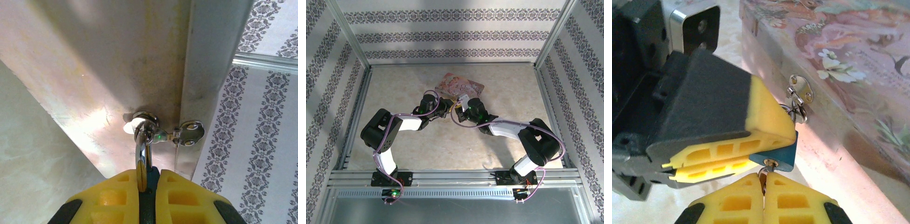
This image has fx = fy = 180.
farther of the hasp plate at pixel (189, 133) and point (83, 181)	point (83, 181)
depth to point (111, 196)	7.2 cm
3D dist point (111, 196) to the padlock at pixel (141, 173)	1.5 cm
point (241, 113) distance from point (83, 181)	61.0 cm
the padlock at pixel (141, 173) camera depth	7.6 cm
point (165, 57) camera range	5.7 cm
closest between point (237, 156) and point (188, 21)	point (188, 21)
